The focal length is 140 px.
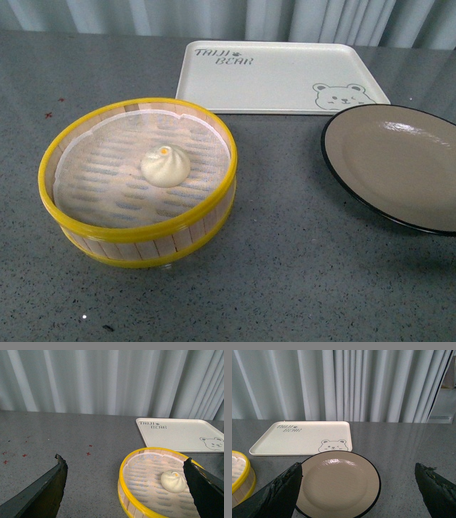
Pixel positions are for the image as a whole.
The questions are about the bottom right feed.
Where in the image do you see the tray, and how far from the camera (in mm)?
(302, 439), 591 mm

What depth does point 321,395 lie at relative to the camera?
2.349 ft

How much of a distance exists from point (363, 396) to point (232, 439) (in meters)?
0.612

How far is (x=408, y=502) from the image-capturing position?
338mm

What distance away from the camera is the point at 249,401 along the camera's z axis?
735mm

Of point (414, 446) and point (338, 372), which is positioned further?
point (338, 372)

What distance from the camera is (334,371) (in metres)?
0.627

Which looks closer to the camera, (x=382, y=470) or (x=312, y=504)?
(x=312, y=504)

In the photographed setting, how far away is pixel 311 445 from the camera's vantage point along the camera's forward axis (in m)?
0.553

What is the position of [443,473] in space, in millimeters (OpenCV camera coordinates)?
(307, 116, 427)

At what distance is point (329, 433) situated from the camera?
64.0 centimetres

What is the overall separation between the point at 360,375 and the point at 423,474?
0.616 m

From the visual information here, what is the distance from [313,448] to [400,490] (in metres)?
0.330

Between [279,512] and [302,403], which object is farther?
[302,403]

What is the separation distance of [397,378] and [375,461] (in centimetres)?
41.9

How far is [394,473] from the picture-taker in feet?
1.394

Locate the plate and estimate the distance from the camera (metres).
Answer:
[337,484], 0.370 metres

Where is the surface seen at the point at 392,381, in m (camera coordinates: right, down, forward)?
(0.234, -0.263, 0.665)

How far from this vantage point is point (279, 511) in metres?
0.073
